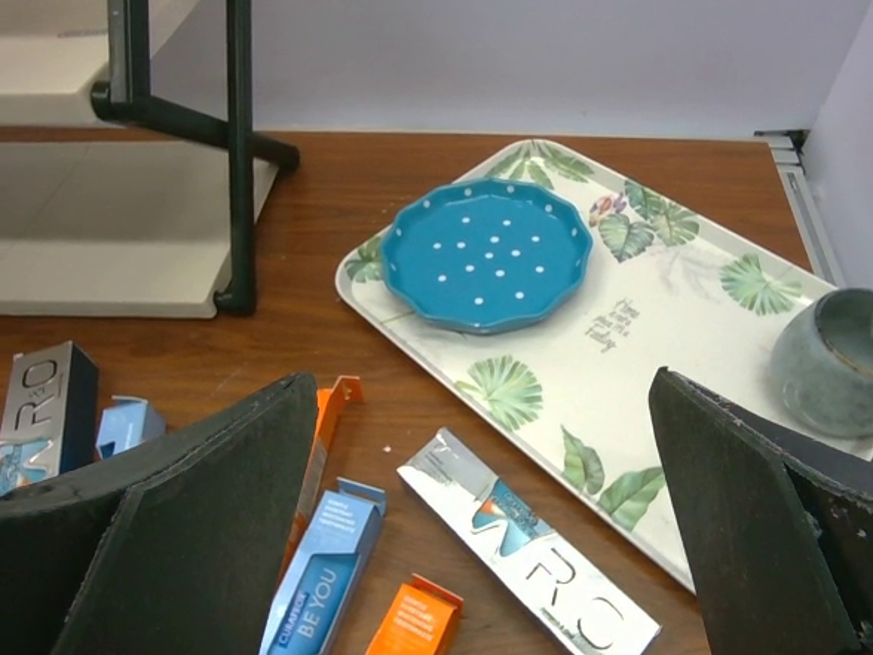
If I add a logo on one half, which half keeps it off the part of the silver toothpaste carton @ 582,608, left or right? left
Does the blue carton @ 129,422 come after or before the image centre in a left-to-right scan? before
